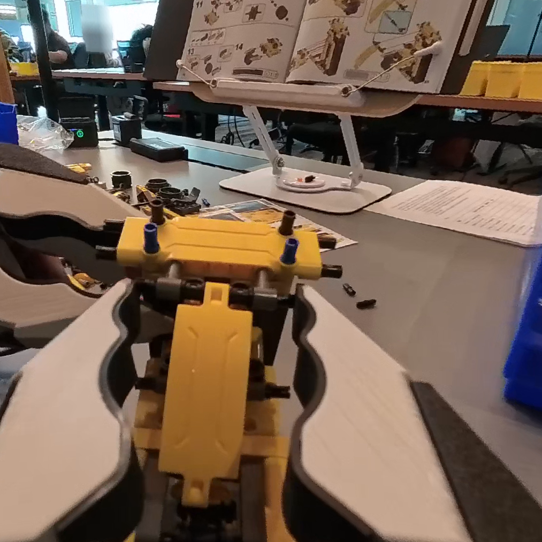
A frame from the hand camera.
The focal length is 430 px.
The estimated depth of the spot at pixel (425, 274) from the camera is 436mm.
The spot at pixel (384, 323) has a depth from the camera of 345mm.
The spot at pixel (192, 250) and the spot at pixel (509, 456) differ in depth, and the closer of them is the spot at pixel (192, 250).
